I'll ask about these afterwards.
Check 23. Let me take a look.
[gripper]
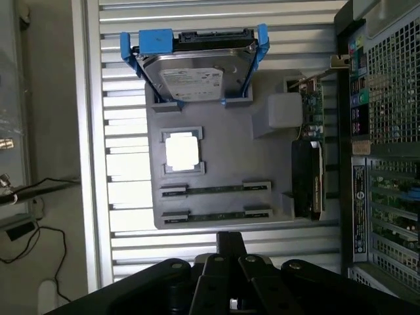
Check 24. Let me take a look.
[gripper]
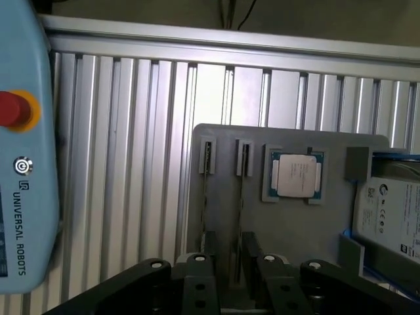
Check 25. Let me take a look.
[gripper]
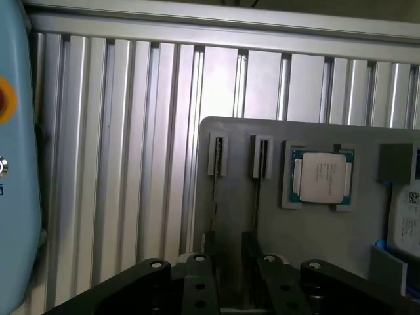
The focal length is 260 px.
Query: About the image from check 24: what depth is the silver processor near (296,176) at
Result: Depth: 10.1 in.
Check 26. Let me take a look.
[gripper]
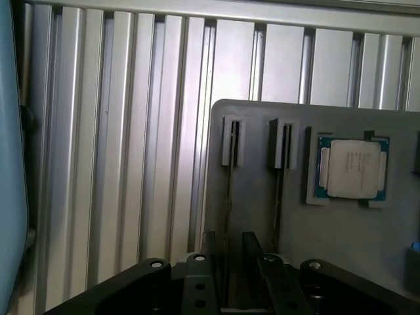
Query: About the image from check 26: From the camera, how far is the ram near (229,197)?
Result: Its depth is about 7.7 in.
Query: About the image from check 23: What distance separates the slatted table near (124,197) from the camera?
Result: 14.3 in.
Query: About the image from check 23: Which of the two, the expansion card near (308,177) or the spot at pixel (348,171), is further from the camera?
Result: The more distant is the spot at pixel (348,171).
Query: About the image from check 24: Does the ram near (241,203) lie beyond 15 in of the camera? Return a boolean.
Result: False
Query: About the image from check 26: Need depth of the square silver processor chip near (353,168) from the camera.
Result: 7.3 in or so.
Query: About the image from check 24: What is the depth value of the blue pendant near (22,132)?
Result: Estimated at 9.1 in.
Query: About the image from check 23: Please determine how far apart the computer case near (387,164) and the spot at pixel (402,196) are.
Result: It's about 1.7 in.
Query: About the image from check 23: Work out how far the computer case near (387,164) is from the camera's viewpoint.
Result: About 12.0 in.
